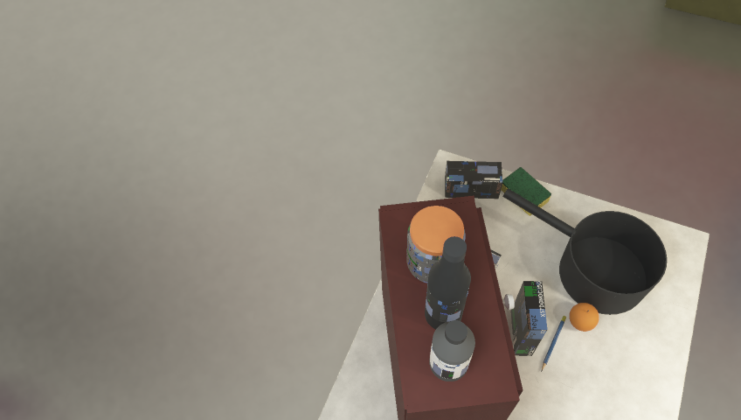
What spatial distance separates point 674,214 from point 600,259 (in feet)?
3.469

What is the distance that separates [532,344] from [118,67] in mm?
2285

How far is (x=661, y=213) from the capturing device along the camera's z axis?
2.320m

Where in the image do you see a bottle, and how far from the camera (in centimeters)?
(451, 351), 86.2 centimeters

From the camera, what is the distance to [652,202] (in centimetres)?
234.7

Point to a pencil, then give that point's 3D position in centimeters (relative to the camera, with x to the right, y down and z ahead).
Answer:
(553, 342), at (39.1, 28.3, 134.4)

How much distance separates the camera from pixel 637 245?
1.423 meters

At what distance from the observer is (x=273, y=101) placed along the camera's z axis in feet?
8.731

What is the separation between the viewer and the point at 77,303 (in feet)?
7.268

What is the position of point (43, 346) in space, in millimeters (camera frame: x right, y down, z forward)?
(-1113, 462, 2138)

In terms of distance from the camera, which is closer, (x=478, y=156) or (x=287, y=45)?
(x=478, y=156)

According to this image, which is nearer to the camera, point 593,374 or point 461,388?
point 461,388

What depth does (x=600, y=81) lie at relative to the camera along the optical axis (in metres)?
2.657

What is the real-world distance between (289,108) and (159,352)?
1.111 meters

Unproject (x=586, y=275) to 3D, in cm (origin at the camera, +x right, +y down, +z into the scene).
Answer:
(49.0, 14.8, 142.6)

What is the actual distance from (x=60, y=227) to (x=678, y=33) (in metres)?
2.704

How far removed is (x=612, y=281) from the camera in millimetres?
1416

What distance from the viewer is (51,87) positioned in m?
2.745

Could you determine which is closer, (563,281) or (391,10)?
(563,281)
